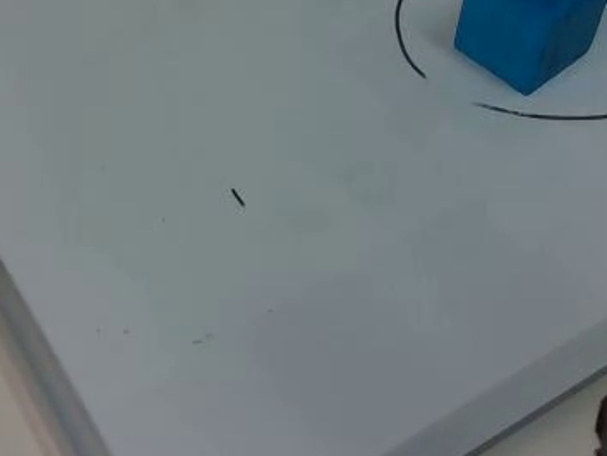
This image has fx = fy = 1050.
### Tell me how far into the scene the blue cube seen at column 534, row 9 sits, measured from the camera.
Approx. 489 millimetres

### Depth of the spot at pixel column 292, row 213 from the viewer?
Approx. 477 millimetres

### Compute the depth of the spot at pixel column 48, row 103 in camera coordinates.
Approx. 514 millimetres

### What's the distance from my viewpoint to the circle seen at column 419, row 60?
Approx. 538 millimetres

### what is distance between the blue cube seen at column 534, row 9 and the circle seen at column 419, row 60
Approx. 70 millimetres

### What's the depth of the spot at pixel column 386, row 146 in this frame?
Approx. 503 millimetres

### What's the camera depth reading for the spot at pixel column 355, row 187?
Approx. 488 millimetres

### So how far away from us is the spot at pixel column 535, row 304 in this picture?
Approx. 452 millimetres

